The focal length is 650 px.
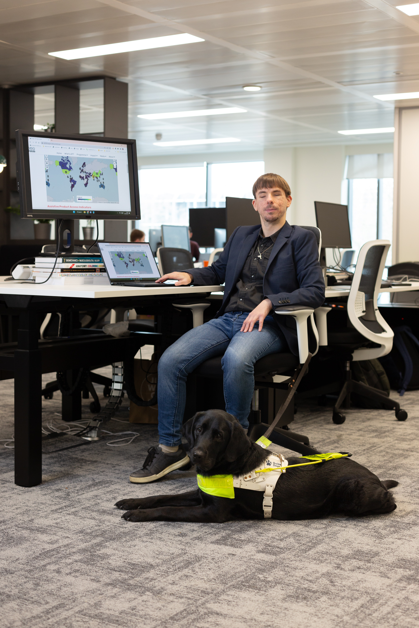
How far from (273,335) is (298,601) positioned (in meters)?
1.24

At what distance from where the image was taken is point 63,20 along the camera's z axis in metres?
4.95

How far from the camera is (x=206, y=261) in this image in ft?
19.1

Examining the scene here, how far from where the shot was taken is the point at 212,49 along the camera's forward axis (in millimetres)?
5621

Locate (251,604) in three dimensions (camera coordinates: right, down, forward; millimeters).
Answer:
(104, 728, 1631)

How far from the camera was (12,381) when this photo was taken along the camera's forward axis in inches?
186

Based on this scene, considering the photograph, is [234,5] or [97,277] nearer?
[97,277]

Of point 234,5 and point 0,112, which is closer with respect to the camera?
point 234,5

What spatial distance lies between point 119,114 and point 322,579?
5.92 metres

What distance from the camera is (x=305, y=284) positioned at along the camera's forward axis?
277 centimetres

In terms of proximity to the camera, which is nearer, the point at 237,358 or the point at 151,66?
the point at 237,358

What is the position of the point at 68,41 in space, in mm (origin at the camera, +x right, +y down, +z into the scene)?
(-1182, -2292, 5473)

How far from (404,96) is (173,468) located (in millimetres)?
6149

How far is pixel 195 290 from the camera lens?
9.22 ft

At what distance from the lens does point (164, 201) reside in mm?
14383

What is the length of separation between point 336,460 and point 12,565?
43.0 inches

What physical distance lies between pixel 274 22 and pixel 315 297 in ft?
10.1

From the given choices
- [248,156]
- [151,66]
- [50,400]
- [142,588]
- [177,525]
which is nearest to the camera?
[142,588]

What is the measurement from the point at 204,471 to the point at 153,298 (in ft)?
3.51

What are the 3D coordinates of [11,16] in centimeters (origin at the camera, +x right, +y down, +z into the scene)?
(-148, -222, 486)

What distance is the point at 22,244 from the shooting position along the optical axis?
673cm

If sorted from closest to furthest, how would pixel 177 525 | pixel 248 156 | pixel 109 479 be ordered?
pixel 177 525
pixel 109 479
pixel 248 156

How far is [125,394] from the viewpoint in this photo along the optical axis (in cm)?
435
